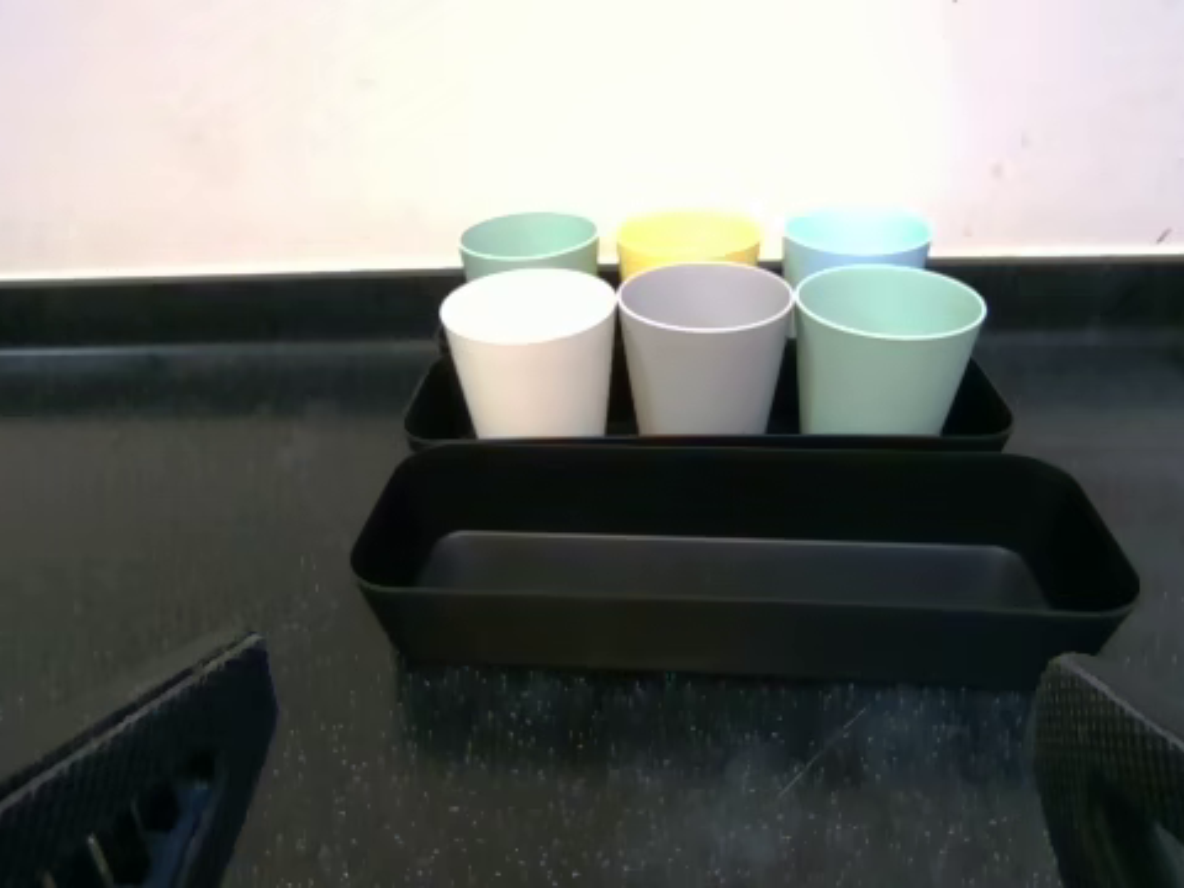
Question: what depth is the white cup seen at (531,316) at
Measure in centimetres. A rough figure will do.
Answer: I'd estimate 36 cm.

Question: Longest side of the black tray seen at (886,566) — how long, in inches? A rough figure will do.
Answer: 10 in or so.

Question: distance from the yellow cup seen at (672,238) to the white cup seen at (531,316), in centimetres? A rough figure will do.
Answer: It comes to 10 cm.

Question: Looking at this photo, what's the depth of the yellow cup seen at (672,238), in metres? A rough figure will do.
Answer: I'd say 0.42 m.

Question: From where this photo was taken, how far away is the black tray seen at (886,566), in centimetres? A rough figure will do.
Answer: That's 32 cm.

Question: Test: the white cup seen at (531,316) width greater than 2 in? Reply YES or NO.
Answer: YES

